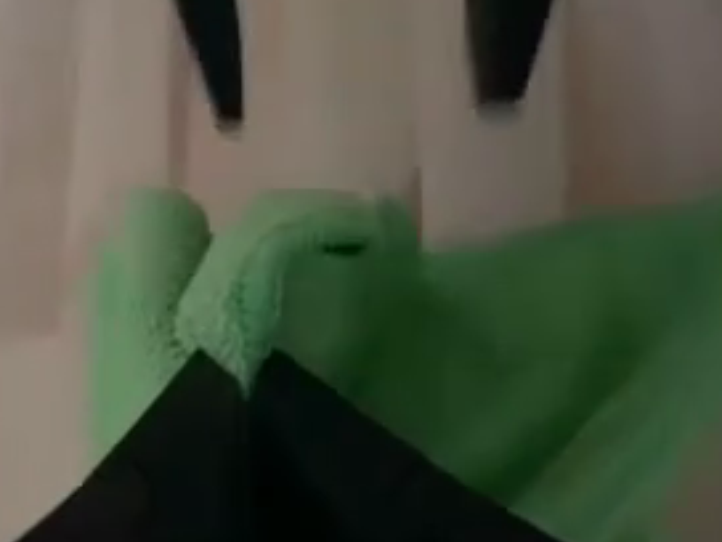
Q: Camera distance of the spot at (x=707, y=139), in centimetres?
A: Roughly 26 centimetres from the viewpoint.
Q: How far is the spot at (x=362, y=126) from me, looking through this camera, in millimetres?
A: Somewhere near 293 millimetres.
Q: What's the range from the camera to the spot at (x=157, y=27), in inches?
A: Estimated at 13 inches.
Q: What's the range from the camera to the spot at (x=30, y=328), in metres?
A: Estimated at 0.31 metres.
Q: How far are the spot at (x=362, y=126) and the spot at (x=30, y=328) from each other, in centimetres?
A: My estimate is 15 centimetres.
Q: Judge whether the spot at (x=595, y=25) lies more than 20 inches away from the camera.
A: no
